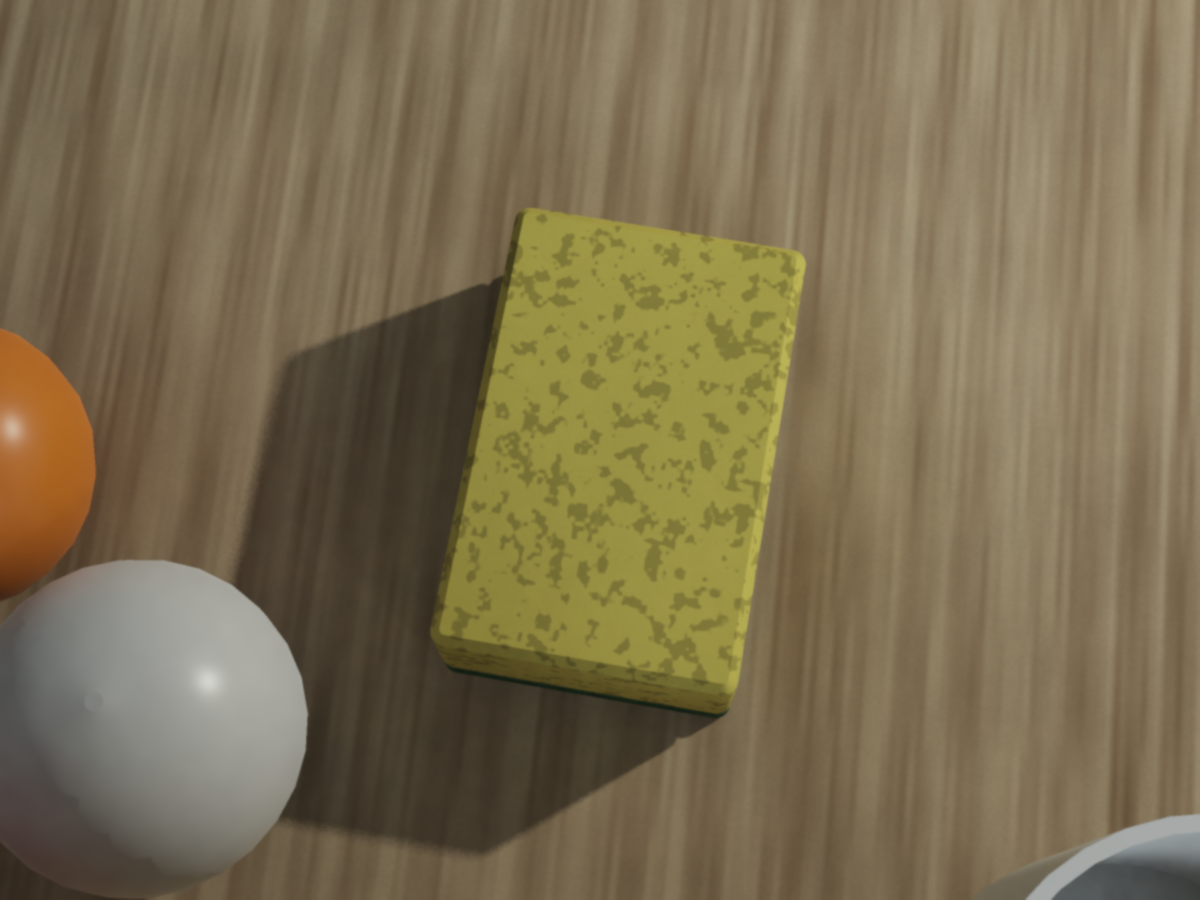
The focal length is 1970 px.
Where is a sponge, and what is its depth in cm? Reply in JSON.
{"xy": [620, 463], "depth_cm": 40.3}
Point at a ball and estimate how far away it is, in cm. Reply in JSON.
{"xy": [143, 728], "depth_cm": 35.9}
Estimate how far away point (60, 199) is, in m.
0.459
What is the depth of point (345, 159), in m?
0.461
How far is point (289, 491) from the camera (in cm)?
43.9
